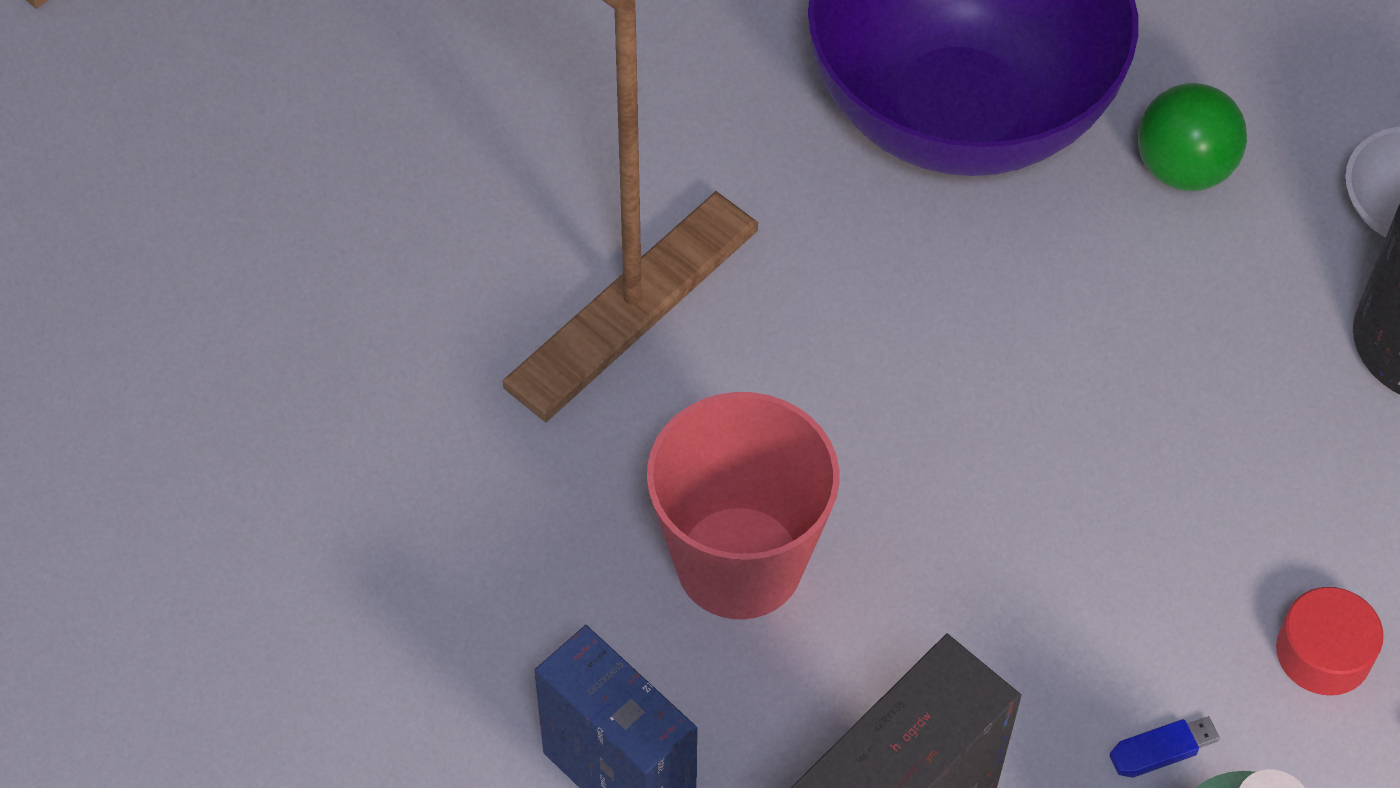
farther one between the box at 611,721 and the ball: ball
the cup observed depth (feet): 4.2
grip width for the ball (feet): 0.2
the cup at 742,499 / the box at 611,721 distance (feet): 0.6
